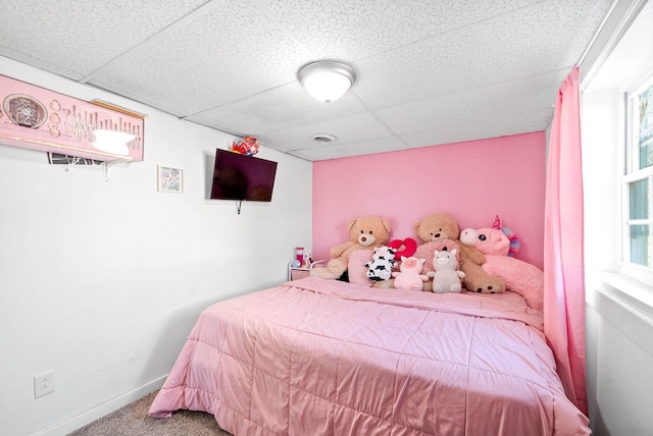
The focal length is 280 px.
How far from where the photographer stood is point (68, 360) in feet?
5.57

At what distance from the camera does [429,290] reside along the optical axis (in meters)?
2.53

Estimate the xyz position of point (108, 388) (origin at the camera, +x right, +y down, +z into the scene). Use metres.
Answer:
(-1.45, 1.13, 1.87)

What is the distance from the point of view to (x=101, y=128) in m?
1.74

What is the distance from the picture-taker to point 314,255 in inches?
149

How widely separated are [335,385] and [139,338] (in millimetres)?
1534

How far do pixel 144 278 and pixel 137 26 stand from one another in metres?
1.60

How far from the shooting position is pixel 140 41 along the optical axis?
131 cm

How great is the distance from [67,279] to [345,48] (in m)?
2.05

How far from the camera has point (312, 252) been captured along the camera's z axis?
12.5ft

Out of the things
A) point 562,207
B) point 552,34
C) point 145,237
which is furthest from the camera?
point 145,237

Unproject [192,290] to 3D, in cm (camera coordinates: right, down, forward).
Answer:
(-112, 61, 236)

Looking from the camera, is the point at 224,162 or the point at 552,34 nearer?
the point at 552,34

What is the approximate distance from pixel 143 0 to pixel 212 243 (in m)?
1.83

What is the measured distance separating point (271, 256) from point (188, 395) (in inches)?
60.2

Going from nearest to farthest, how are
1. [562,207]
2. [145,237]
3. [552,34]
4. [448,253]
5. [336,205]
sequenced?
[552,34], [562,207], [145,237], [448,253], [336,205]

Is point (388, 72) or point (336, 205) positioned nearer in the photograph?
point (388, 72)

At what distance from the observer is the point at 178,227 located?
7.43ft

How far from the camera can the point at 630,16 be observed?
1.01 meters

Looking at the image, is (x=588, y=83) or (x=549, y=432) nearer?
(x=549, y=432)

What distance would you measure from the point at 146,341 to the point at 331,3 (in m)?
2.40

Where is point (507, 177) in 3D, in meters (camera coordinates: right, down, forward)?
(1.75, -0.39, 2.71)

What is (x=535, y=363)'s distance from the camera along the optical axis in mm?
1211
